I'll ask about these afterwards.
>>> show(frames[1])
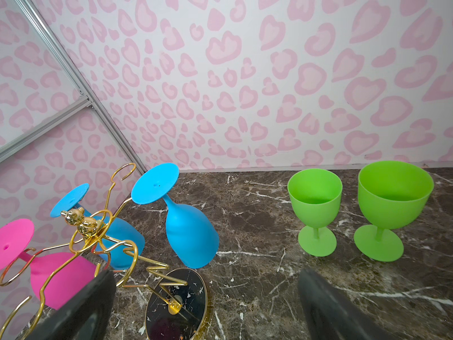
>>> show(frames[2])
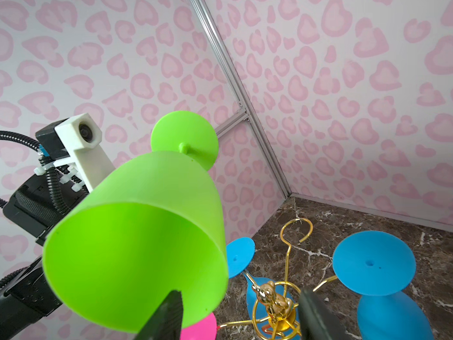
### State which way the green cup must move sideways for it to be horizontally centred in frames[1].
left

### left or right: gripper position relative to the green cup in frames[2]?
right

